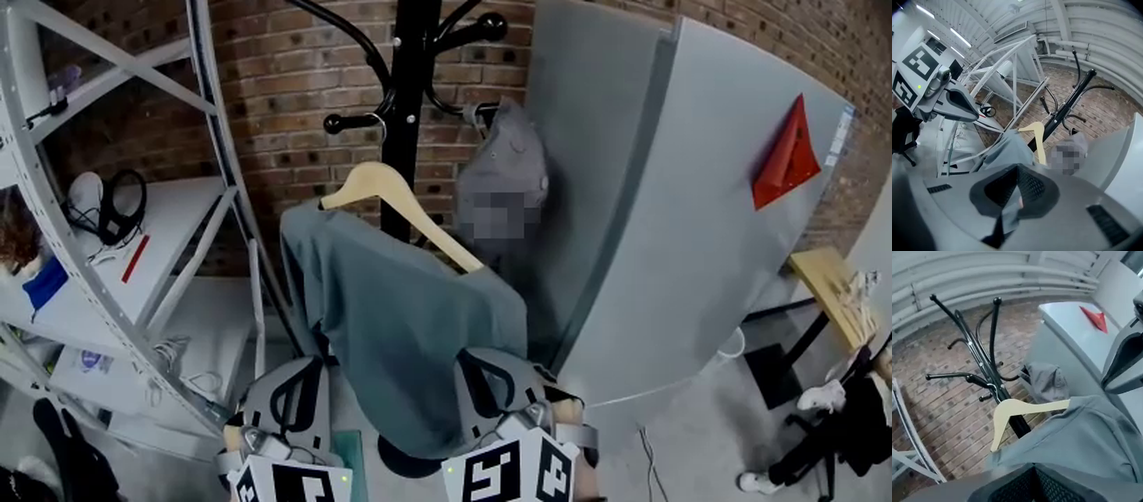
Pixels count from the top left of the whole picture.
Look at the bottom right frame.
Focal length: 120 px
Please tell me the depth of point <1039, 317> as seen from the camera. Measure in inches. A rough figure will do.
Approximately 59 in.

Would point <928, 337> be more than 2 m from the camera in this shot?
No.

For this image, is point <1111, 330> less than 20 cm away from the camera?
No.

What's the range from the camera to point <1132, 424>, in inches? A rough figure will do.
Approximately 11 in.

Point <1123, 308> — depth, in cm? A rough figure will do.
Approximately 214 cm.

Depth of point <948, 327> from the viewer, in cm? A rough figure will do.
Approximately 114 cm.

